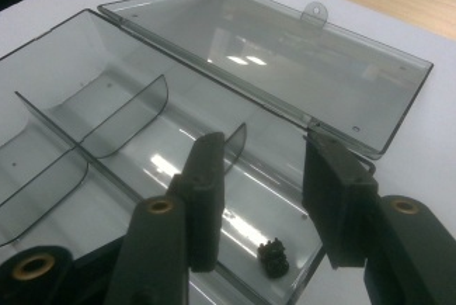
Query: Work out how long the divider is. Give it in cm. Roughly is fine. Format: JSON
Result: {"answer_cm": 6}
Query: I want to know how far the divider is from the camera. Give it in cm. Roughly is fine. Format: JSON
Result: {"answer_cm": 17}
